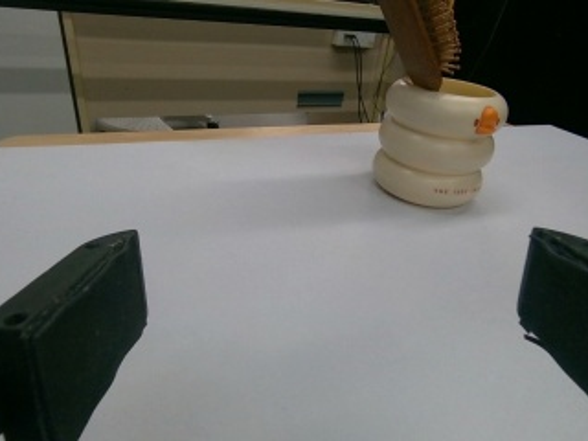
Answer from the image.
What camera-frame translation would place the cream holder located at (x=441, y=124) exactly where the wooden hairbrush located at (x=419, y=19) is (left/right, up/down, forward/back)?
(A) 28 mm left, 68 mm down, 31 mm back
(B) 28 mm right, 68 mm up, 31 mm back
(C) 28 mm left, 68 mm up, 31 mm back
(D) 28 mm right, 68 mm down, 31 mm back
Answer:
(C) 28 mm left, 68 mm up, 31 mm back
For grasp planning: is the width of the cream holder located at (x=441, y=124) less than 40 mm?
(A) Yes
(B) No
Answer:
(B) No
